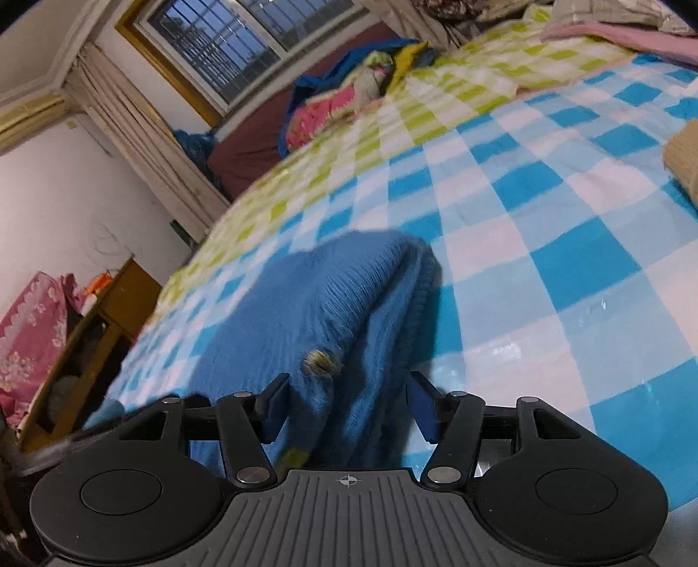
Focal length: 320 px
Which of the surface at x=194, y=102 or the surface at x=102, y=343 is the shorter distance from the camera? Reply in plain English. The surface at x=102, y=343 is closer.
In this photo, does the surface at x=444, y=138 lie less than 700 millimetres from the point the shot was taken from? (yes/no) yes
how far away is the surface at x=480, y=175 from the camera in this shot
Roughly is fine. Reply in plain English. Maybe 283 millimetres.
At what distance from the camera does the surface at x=106, y=190 appear? Roughly is fine. Reply in plain English. 1807 millimetres, roughly.
